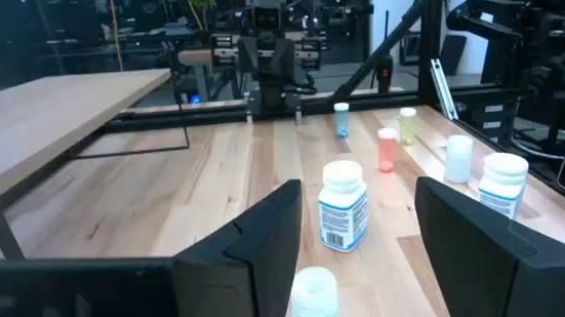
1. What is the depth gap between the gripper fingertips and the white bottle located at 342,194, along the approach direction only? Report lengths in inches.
7.2 in.
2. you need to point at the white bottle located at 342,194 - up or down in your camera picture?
Down.
